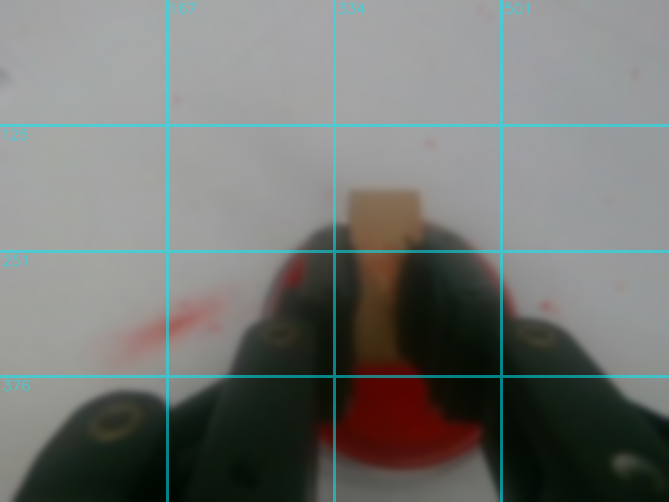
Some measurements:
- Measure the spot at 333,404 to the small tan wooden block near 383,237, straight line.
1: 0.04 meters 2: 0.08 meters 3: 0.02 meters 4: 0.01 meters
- 1
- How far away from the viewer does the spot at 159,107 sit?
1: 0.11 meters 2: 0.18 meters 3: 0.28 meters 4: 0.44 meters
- 2
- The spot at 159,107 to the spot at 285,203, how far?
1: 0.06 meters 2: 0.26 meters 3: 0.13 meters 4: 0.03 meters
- 1
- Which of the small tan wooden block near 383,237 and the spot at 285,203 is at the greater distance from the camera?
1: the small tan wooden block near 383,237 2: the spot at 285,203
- 2
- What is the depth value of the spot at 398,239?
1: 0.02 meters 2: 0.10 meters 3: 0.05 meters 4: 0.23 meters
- 2
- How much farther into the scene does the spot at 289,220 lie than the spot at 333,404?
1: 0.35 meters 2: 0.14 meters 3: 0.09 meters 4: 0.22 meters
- 3
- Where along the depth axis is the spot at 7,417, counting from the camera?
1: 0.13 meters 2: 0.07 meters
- 1
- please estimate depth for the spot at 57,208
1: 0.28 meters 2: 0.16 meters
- 2
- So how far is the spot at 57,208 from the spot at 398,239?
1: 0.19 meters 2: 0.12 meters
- 2
